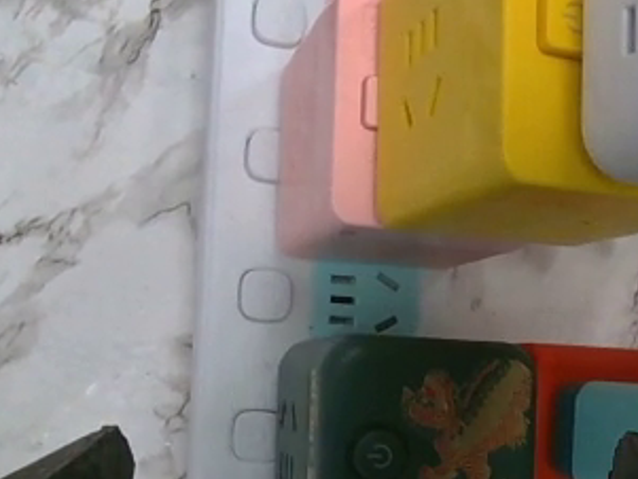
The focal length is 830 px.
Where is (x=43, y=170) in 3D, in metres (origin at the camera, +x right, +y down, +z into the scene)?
(-0.089, -0.021, 0.288)

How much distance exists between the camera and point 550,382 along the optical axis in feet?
0.690

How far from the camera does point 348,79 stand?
0.203m

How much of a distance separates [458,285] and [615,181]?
0.150 meters

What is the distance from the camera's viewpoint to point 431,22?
176 millimetres

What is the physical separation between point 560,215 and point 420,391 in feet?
0.185

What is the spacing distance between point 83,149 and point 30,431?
94 mm

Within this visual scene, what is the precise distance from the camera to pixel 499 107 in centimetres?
14.7

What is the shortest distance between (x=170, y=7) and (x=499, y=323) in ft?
0.514

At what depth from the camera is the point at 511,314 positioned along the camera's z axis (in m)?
0.293

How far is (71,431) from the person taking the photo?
27.5cm

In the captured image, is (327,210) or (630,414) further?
(327,210)

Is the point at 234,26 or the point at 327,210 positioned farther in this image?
the point at 234,26

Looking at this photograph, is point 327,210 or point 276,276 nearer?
point 327,210

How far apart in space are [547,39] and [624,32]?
0.015m

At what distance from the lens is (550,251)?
29.8 cm

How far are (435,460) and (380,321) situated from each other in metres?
0.069

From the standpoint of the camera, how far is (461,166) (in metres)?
0.159

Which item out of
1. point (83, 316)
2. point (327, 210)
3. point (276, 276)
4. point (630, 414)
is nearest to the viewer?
point (630, 414)

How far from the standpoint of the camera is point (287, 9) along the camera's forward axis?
26.3 centimetres

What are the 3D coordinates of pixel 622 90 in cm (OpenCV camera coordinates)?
(5.0, -2.4, 13.5)

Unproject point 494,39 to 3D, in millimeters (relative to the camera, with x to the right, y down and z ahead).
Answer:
(31, -35, 150)

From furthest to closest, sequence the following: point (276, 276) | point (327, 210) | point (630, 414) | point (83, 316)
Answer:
point (83, 316) → point (276, 276) → point (327, 210) → point (630, 414)
